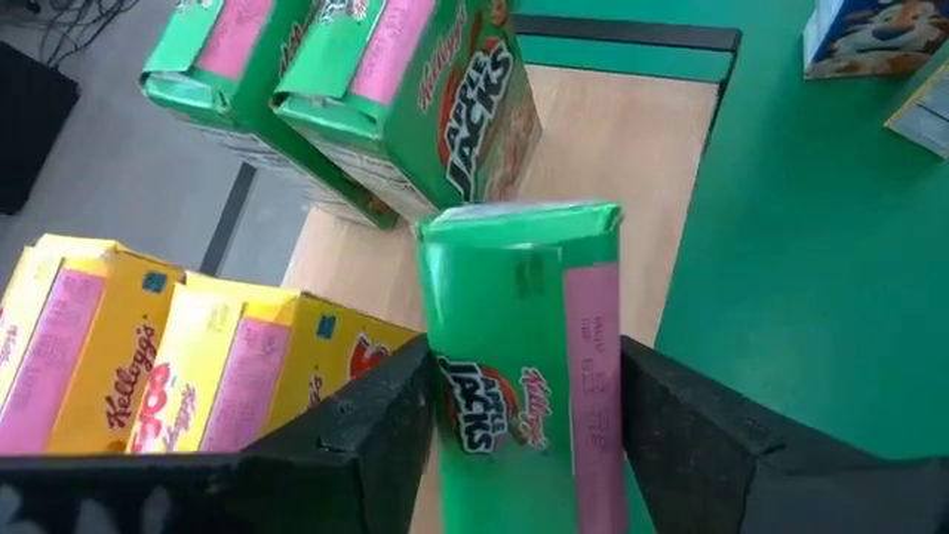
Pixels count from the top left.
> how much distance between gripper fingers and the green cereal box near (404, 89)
~3.0 in
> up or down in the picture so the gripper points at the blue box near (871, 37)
Up
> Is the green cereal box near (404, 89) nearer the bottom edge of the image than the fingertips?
No
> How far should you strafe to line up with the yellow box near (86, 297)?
4.8 in to the left
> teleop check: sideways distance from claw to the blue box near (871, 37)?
9.7 in to the right
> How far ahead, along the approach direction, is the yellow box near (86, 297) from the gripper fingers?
~1.1 in
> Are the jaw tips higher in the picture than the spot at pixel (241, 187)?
No
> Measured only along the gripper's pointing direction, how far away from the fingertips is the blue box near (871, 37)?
~9.8 in
